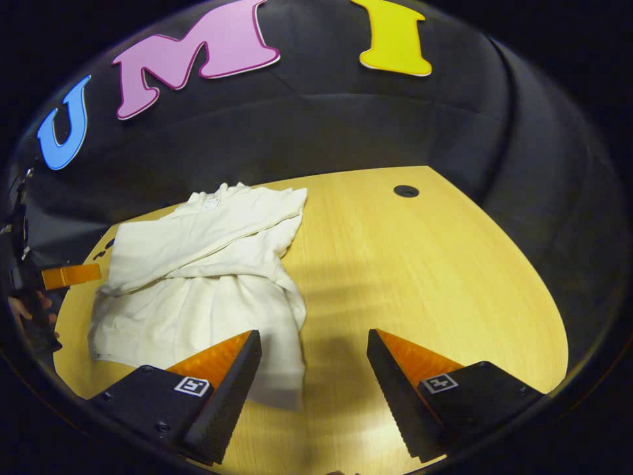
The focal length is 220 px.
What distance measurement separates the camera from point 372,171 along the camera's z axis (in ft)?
1.711

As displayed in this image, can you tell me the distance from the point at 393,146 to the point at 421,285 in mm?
401

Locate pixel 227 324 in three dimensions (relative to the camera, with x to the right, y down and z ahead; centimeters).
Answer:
(-10.5, 11.8, 21.6)

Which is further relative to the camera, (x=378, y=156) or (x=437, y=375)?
(x=378, y=156)

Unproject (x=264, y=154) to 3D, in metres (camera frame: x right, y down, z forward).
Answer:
(-0.119, -0.220, 0.448)

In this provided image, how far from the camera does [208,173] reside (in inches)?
18.10

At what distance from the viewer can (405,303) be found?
0.229 meters

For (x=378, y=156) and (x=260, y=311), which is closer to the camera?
(x=260, y=311)

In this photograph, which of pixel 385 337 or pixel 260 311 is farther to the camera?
pixel 260 311

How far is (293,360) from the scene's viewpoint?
176mm

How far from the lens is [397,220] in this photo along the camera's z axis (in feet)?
1.166

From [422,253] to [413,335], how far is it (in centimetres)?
14.1

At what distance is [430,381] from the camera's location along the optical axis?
6.1 centimetres

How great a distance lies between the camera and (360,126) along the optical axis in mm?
412

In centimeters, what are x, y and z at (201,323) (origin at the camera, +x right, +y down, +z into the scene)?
(-14.6, 12.4, 22.1)

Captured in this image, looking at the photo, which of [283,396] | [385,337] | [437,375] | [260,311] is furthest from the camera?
[260,311]

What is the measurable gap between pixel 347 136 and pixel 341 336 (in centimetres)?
44.9

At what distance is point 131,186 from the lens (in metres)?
0.411

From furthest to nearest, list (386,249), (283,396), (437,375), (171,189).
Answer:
(171,189) > (386,249) > (283,396) > (437,375)

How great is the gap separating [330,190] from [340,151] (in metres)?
0.120

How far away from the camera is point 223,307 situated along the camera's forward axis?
0.774ft

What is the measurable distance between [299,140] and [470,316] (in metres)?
0.483

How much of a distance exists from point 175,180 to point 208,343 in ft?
1.546
